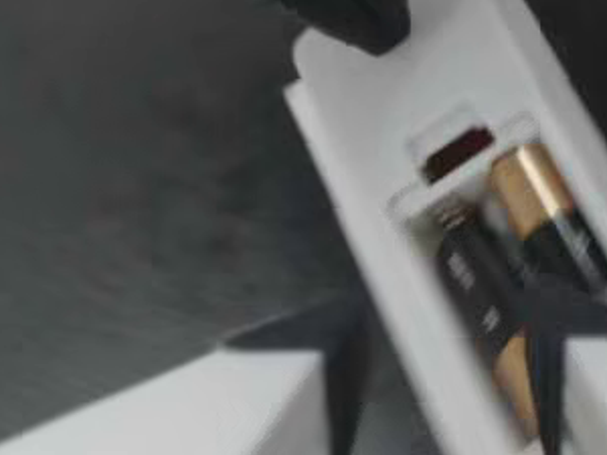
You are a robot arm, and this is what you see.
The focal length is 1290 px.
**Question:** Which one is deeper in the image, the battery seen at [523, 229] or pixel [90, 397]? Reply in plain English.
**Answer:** As for pixel [90, 397] and the battery seen at [523, 229], the farther away is pixel [90, 397].

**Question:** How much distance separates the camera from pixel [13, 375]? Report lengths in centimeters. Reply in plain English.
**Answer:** In camera coordinates, pixel [13, 375] has a depth of 30.7cm.

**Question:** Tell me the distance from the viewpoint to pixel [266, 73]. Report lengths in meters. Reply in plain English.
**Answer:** The camera is separated from pixel [266, 73] by 0.297m.

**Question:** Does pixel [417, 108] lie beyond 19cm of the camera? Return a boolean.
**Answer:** true

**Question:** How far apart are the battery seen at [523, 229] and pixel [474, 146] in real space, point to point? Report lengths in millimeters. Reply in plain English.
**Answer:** The real-world distance between the battery seen at [523, 229] and pixel [474, 146] is approximately 19mm.

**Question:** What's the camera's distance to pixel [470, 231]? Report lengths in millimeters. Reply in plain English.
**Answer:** The distance from the camera to pixel [470, 231] is 238mm.

